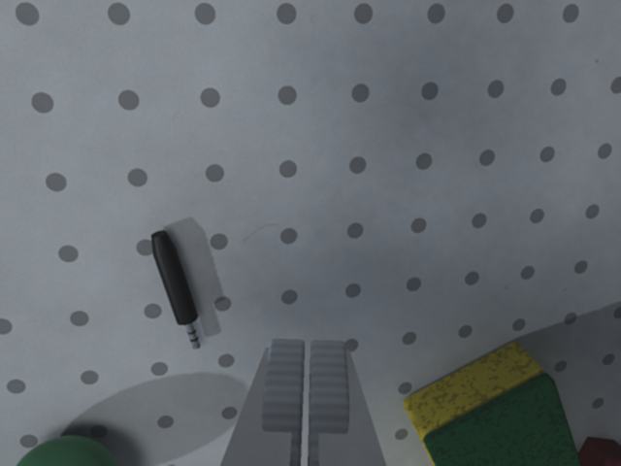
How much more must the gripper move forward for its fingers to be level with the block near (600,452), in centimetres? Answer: About 14.1 centimetres
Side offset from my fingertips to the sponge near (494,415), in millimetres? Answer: Right 78 millimetres
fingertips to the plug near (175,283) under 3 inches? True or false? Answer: False
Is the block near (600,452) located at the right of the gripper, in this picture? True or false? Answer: True
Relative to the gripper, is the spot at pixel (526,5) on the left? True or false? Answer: False
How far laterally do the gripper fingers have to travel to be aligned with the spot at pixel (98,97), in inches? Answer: Left 2.8 inches
